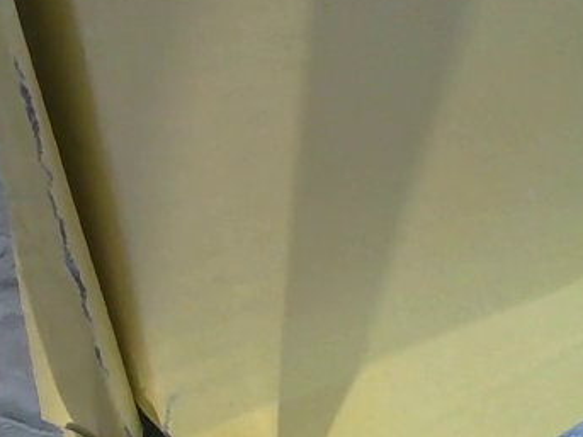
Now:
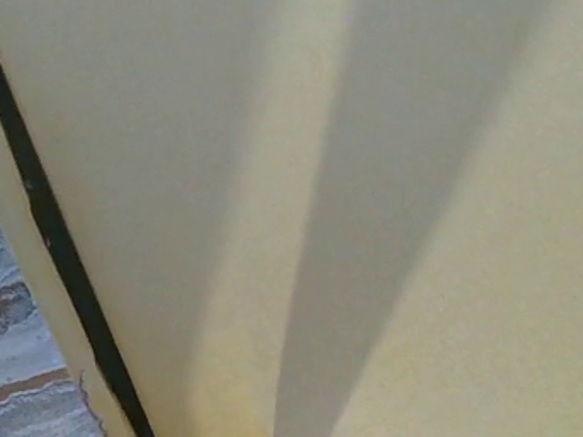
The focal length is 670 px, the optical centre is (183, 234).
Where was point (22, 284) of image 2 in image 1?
out of view
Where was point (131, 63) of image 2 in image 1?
out of view
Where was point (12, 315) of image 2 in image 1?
out of view
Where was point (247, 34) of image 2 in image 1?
out of view
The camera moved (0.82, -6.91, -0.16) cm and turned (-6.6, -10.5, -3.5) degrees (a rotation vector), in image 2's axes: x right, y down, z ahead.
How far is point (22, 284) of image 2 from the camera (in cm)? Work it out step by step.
In image 1: out of view, so can't triangulate
Depth by eye ~ 11.2 cm
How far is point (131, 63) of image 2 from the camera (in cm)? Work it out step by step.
In image 1: out of view, so can't triangulate
Depth by eye ~ 10.7 cm
